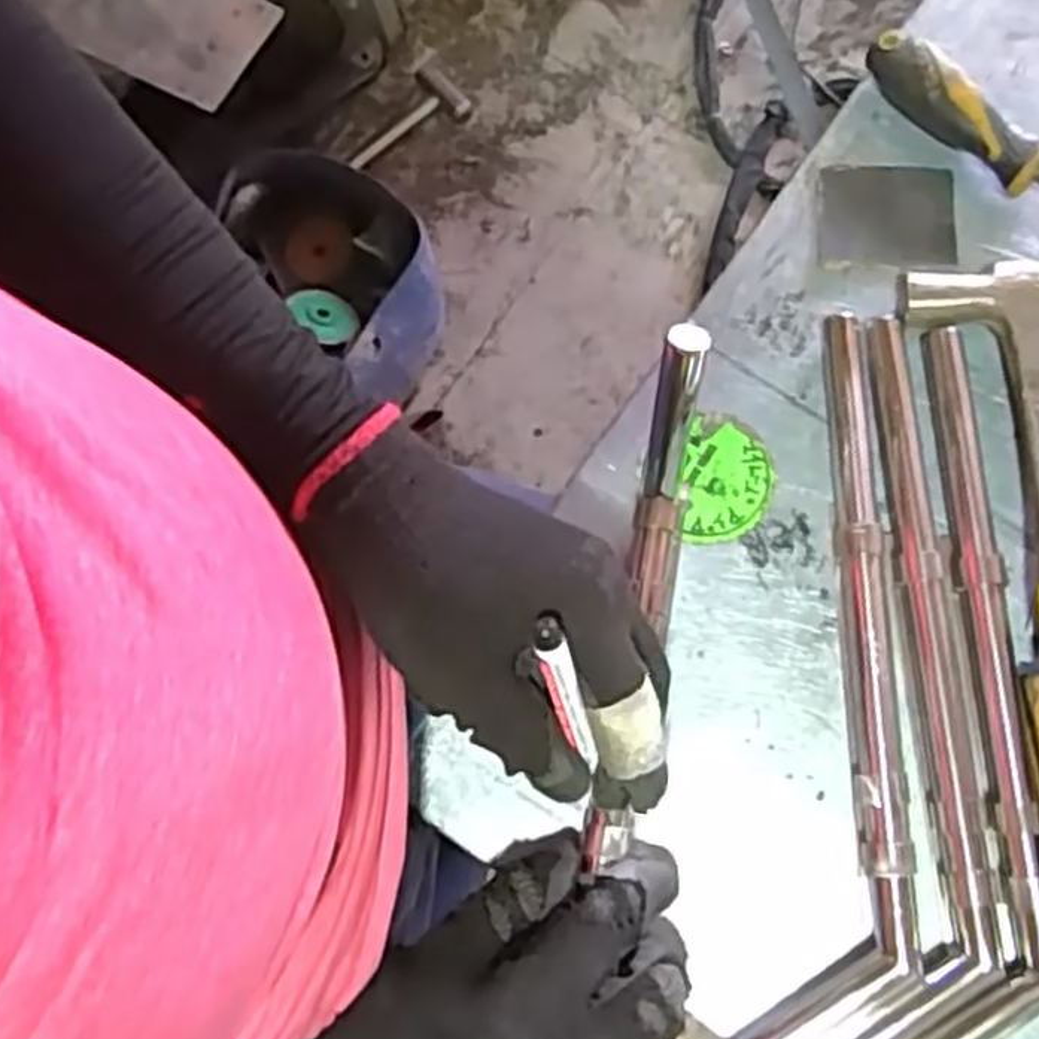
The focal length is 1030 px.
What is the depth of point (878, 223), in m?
0.54
